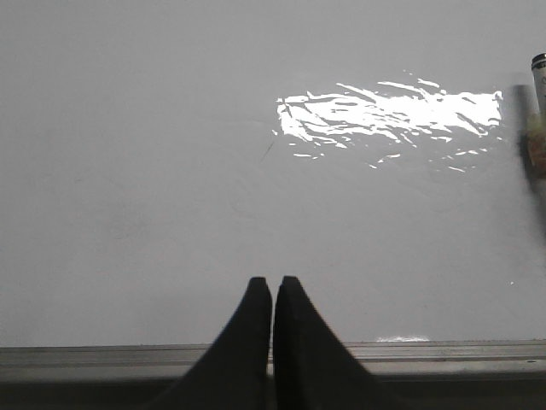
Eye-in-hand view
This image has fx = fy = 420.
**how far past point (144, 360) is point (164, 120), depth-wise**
4.8 cm.

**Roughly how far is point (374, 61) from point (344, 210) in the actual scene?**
12.2 cm.

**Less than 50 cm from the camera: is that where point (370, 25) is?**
Yes.

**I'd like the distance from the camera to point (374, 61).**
32.6 cm.

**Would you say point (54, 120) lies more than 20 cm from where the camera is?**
Yes.

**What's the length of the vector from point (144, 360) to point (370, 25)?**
29.2 cm.

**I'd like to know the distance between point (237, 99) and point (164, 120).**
5.6 cm.

